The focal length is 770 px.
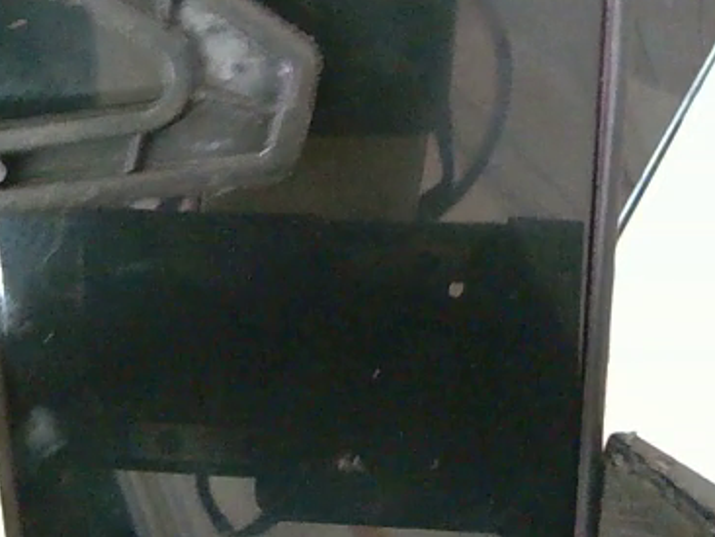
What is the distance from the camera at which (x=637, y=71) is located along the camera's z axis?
0.26 m

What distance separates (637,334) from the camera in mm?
249

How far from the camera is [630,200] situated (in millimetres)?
254

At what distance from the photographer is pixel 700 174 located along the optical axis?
252mm

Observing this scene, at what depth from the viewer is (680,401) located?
0.24m

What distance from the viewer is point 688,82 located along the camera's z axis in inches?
9.94

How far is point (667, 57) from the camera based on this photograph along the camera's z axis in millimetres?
257

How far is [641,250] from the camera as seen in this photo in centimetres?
25.5

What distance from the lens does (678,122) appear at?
10.05 inches
